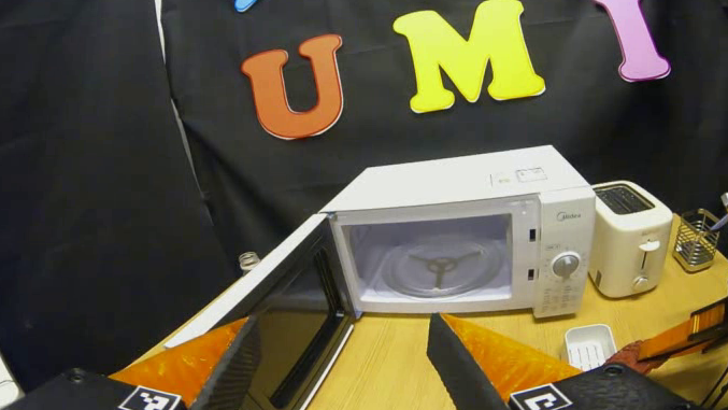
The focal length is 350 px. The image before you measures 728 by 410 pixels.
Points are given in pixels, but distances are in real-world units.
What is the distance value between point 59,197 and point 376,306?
2.755 feet

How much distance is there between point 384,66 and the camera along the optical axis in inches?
31.43

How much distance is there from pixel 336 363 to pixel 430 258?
0.961ft

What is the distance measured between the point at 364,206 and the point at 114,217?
2.433 ft

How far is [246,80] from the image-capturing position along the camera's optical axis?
2.884ft

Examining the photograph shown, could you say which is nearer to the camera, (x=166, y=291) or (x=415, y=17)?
(x=415, y=17)

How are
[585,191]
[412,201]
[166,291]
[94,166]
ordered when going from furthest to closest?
[166,291] → [94,166] → [412,201] → [585,191]

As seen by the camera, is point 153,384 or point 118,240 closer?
point 153,384

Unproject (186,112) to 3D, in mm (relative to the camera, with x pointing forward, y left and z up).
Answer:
(906, 539, 308)

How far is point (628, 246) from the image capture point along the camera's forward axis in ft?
1.316

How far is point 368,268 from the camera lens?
0.623 m

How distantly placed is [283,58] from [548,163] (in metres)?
0.729

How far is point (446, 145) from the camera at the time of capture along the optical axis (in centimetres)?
83.1

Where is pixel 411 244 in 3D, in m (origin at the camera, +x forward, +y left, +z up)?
(0.722, -0.101, -0.097)

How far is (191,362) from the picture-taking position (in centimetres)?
10.0

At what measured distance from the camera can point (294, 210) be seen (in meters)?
0.975

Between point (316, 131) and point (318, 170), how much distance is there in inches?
4.73

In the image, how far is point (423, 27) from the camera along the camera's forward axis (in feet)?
2.440

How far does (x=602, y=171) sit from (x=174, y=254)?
1.232m

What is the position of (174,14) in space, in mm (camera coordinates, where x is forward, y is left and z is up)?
(812, 606, 675)

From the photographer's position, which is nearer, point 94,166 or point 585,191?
point 585,191

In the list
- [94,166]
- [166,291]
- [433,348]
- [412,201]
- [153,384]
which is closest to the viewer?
[153,384]

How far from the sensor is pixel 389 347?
0.497 metres
